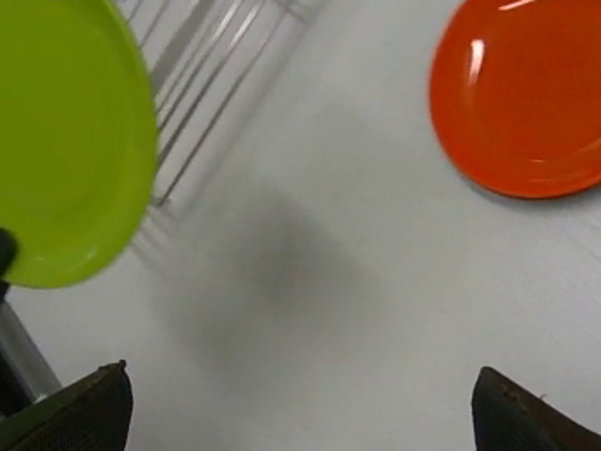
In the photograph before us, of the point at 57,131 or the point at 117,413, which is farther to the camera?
the point at 57,131

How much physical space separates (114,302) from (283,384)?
0.20 meters

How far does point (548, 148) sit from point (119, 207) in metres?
0.25

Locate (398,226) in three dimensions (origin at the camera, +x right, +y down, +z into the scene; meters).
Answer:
(0.067, 0.001, 0.463)

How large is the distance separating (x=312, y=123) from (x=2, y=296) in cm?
26.8

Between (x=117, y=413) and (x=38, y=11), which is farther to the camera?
(x=38, y=11)

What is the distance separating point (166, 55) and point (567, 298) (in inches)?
16.11

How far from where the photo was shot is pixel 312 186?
509 mm

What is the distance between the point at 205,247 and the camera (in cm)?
55.8

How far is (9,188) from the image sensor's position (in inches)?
13.41

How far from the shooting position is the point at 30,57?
1.049ft

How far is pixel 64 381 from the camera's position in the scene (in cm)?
63.0

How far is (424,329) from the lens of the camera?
437 millimetres

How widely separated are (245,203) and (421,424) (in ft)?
0.73

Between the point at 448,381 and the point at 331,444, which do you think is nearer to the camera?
the point at 448,381

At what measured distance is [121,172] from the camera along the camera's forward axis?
307mm

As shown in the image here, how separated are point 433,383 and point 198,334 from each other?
0.21m

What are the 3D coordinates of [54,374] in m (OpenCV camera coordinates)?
(-0.235, 0.142, 0.640)

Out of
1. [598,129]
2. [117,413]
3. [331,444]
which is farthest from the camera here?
[331,444]

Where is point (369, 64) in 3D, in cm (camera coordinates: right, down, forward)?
(5.0, -11.5, 50.0)

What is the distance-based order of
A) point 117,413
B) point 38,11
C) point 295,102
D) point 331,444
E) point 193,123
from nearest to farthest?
point 117,413 < point 38,11 < point 331,444 < point 295,102 < point 193,123

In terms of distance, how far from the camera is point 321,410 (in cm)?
47.0

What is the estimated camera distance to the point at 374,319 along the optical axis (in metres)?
0.46
